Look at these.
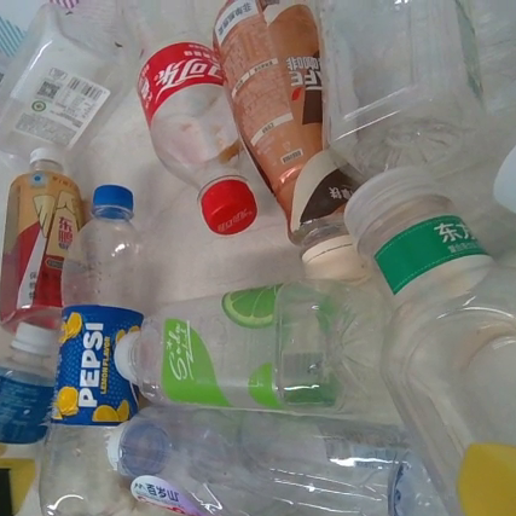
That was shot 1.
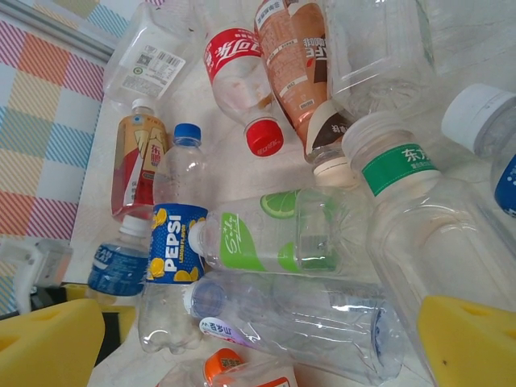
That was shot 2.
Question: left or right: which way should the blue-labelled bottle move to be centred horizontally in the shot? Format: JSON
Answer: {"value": "right"}

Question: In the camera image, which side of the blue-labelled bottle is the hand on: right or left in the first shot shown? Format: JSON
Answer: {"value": "right"}

